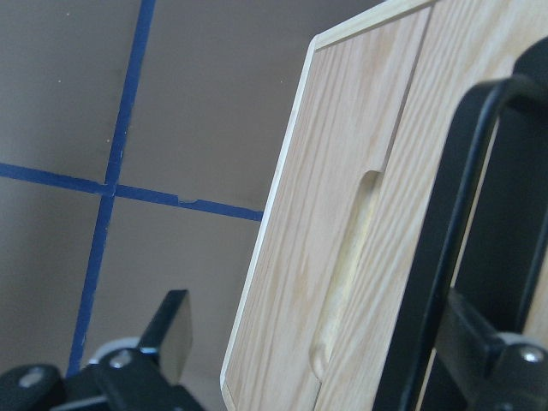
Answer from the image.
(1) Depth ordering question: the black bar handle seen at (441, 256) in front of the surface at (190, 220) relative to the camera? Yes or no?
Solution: Yes.
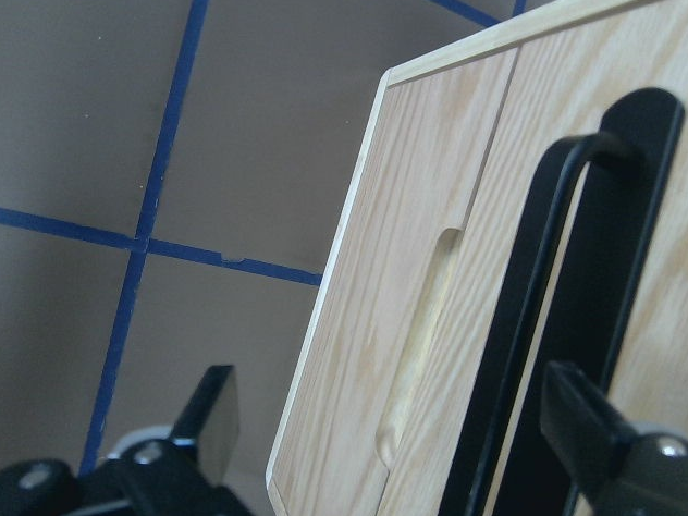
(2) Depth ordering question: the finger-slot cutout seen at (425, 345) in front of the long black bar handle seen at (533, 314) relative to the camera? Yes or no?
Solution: No.
